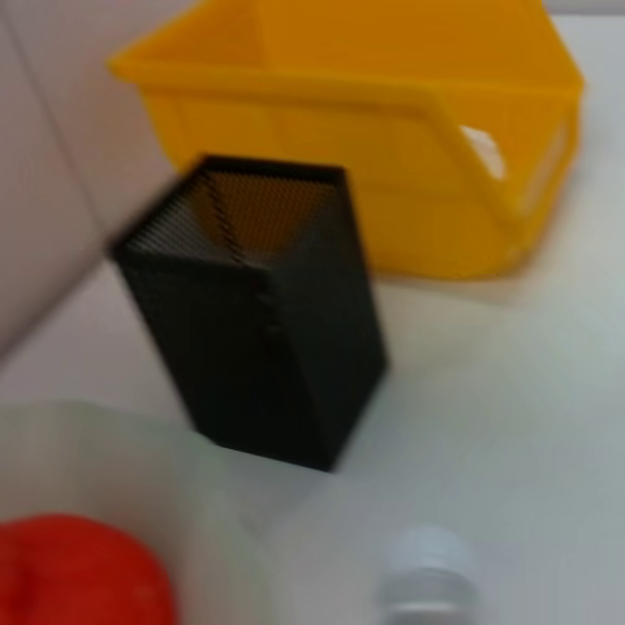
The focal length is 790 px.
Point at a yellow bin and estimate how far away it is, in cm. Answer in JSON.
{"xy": [369, 87], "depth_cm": 36.1}
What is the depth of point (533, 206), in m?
0.414
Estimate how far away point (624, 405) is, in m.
0.354
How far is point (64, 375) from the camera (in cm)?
42.1
